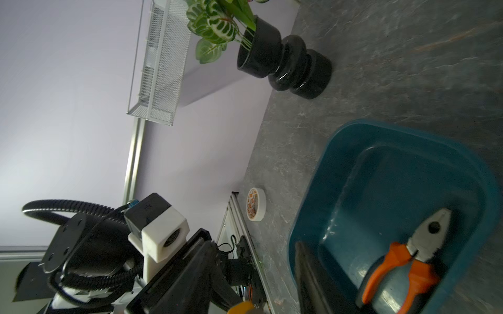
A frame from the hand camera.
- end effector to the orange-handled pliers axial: 64 millimetres.
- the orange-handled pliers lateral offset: 180 millimetres right.
